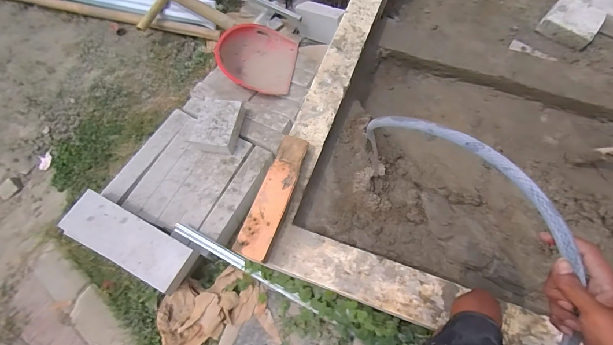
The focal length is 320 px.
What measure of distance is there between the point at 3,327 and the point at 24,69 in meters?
1.547

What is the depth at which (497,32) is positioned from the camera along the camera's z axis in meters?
1.713

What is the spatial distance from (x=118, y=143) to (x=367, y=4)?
155.5 centimetres

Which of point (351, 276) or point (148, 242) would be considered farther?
point (148, 242)

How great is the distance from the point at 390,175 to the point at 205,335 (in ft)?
3.283

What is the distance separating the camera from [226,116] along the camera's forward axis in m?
1.582

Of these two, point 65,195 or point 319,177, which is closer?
point 319,177

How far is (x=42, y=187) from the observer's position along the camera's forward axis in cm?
187.8

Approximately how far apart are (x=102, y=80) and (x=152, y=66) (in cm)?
31.4

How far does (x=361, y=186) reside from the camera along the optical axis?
1.252 meters

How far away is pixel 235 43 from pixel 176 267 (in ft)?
4.030

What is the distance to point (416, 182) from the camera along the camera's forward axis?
137.8cm

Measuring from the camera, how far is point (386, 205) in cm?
124.2

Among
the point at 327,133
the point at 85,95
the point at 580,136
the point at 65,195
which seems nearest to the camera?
the point at 327,133

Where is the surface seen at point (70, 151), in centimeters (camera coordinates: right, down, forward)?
(-139.3, -12.5, 190.4)

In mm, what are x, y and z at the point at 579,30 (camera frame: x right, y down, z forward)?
(1296, -671, 1528)

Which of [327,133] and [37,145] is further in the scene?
[37,145]

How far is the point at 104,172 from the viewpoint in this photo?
182.6 centimetres

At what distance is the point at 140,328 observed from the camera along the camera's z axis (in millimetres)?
1413

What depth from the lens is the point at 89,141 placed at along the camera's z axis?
6.286 ft

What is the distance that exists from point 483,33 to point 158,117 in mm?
1894

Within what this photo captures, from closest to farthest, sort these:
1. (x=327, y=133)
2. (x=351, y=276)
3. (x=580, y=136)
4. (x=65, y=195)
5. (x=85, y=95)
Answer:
(x=351, y=276)
(x=327, y=133)
(x=580, y=136)
(x=65, y=195)
(x=85, y=95)

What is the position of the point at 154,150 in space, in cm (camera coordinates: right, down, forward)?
(-76.3, -10.9, 161.9)
